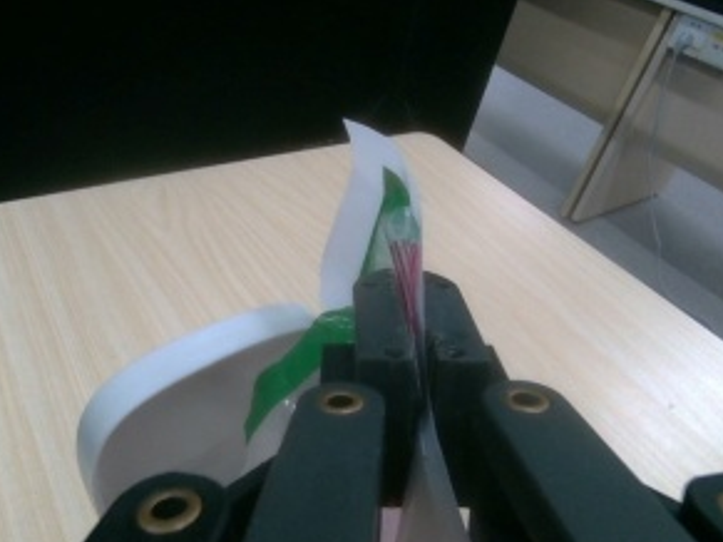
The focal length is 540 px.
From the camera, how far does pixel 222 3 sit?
706mm

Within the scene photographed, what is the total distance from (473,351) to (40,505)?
10.81 inches

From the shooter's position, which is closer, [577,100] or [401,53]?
[401,53]

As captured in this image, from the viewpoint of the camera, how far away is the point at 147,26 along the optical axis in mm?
662

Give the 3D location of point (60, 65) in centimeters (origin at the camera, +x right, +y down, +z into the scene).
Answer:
(-35.5, -24.2, 62.9)

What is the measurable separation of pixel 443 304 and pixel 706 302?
6.253ft

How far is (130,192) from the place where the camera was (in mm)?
473

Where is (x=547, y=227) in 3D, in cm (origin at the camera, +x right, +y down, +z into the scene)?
(18.9, -4.4, 55.4)

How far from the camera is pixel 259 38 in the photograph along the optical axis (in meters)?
0.770

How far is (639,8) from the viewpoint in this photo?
1513mm

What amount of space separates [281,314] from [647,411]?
351mm

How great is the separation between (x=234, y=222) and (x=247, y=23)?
410 mm

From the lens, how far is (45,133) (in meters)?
0.661

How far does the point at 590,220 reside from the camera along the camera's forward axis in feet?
6.341

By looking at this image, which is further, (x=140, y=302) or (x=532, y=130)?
(x=532, y=130)

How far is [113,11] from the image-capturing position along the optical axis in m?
0.628

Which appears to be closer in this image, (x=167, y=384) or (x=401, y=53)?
(x=167, y=384)
